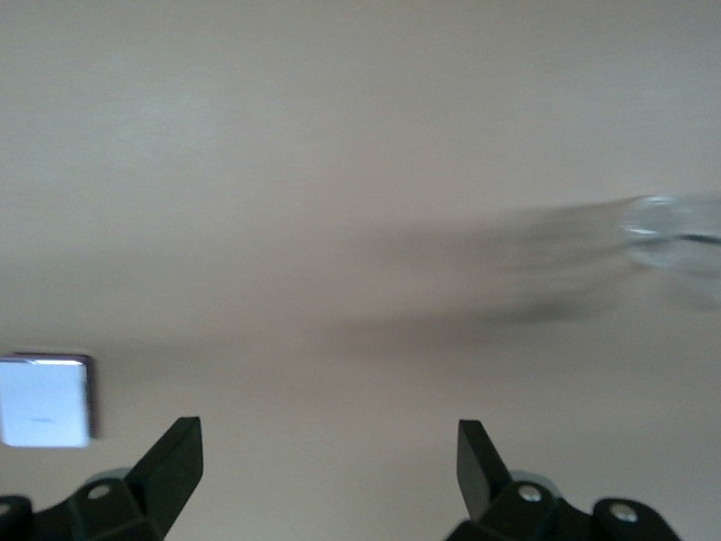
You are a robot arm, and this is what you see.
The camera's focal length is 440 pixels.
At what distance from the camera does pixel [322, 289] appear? Approx. 38.6 centimetres.
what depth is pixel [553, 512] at Approx. 9.8 centimetres.
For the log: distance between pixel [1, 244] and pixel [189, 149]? Approx. 18.9 centimetres.
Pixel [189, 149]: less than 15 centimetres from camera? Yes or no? No.
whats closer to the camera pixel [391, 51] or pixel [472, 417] Pixel [391, 51].
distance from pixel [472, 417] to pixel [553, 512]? Approx. 33.0 centimetres.
